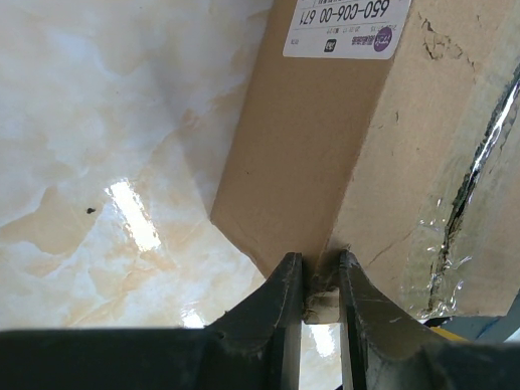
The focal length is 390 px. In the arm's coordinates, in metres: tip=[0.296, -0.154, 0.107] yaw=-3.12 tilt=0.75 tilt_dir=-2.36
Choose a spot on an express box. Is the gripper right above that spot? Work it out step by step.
Express box: pixel (313, 142)
Going straight down, the gripper lands at: (320, 263)
Offset right in the picture ~ 0.008 m
Offset up in the picture ~ 0.043 m
Picture right, in the arm's axes = (cos(yaw), sin(yaw)) = (cos(-3.12), sin(-3.12)) = (-1.000, -0.022)
Picture up, in the arm's axes = (-sin(yaw), cos(yaw)) = (0.022, -1.000)
Move = offset right * picture right + offset up * picture up = 0.008 * (-1.000, -0.022) + 0.043 * (0.022, -1.000) = (-0.007, -0.043) m
Goal = tip + move = (0.296, -0.154) + (-0.007, -0.043) = (0.289, -0.197) m
Distance to move = sqrt((-0.007)**2 + (-0.043)**2) = 0.044 m
Lined up (within 0.02 m)? 0.044 >= 0.02, so no
